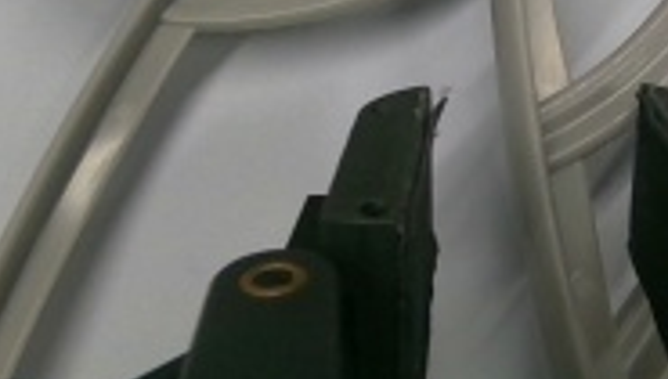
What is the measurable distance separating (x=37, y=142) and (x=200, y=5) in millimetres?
35

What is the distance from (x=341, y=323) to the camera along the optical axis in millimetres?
70

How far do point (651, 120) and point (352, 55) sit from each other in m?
0.061

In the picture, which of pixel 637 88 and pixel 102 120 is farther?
pixel 102 120

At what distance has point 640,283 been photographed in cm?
9.0

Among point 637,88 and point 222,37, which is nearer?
point 637,88

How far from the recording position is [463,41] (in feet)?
0.427

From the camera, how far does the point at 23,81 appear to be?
0.460 feet

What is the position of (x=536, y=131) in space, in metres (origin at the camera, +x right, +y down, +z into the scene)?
(0.028, -0.008, 0.104)

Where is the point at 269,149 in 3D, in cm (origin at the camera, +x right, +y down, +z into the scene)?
(-1.0, -0.7, 13.1)

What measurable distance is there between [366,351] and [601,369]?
1.03 inches

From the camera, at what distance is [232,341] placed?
0.066m

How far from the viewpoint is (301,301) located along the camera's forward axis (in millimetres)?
70

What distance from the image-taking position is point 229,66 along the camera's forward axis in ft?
0.443

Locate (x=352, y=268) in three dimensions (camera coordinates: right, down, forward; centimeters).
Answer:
(0.2, 0.7, 7.5)

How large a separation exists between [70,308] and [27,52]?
4.5 centimetres

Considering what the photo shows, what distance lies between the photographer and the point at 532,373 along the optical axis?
117 millimetres

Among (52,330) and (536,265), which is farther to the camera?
(52,330)

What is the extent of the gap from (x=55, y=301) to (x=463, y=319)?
6.1 cm

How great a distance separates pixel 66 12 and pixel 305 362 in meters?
0.101

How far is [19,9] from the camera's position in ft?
0.470
